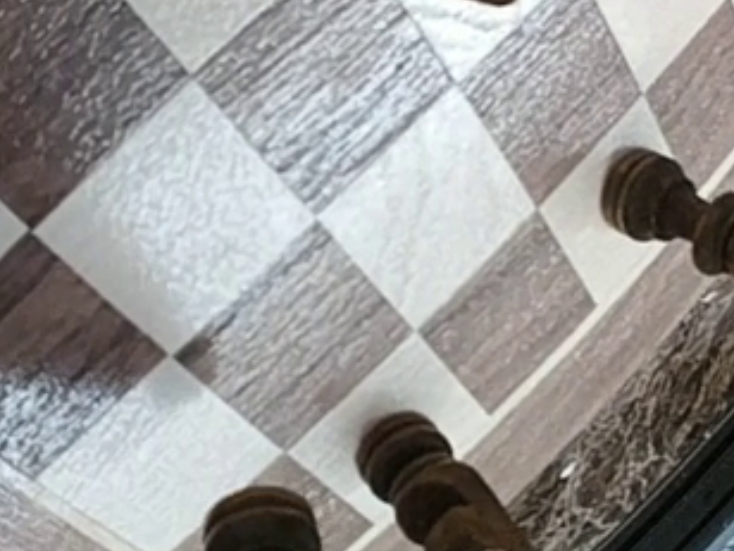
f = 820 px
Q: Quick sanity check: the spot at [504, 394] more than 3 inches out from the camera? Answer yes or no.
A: Yes
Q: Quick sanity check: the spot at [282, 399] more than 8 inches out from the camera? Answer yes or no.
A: No
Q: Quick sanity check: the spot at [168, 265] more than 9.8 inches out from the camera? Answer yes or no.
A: No
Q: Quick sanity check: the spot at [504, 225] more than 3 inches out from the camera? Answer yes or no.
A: Yes
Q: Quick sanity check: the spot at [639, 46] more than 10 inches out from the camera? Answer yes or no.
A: No
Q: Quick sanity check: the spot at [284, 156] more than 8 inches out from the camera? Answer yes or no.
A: No
